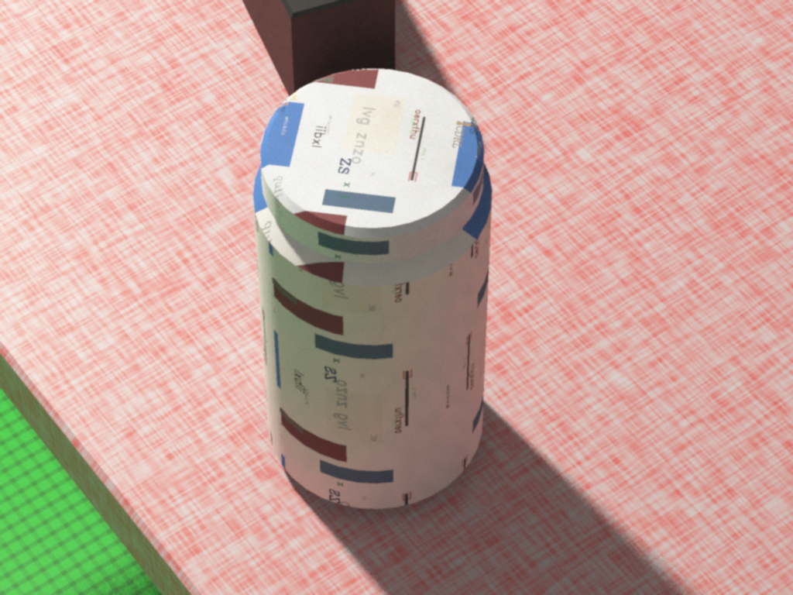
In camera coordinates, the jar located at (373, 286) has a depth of 75.4 cm.
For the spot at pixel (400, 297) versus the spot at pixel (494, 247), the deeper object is the spot at pixel (494, 247).
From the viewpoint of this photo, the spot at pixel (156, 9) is 98.4 cm away.
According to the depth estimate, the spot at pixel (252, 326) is 89.4 cm from the camera.
